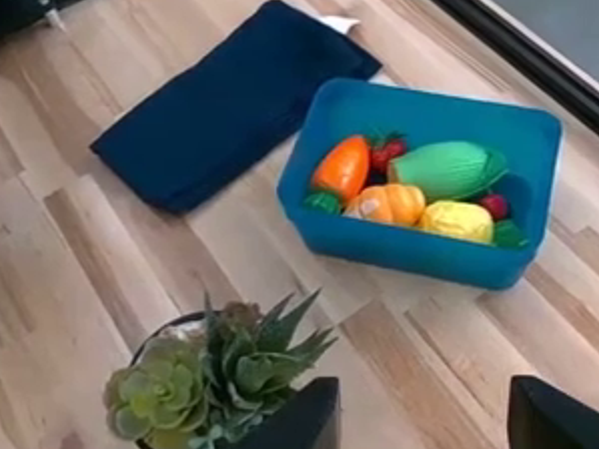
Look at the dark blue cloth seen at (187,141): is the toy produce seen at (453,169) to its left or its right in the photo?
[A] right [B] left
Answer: [A] right
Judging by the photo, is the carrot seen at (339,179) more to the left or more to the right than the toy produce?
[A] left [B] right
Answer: [A] left
